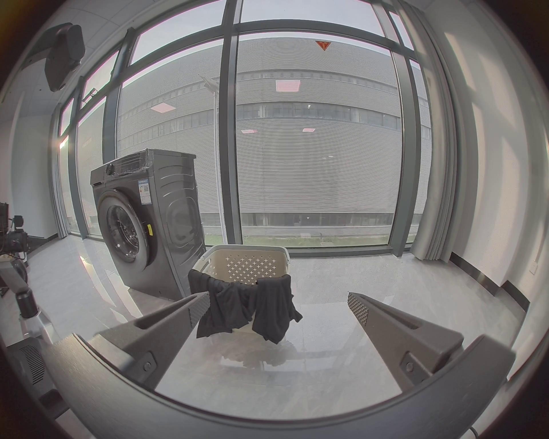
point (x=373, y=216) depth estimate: 1.186 m
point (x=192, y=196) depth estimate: 0.847 m
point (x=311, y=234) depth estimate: 1.262 m
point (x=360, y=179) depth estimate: 1.096 m
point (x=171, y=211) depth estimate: 0.651 m
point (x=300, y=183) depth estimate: 1.131 m
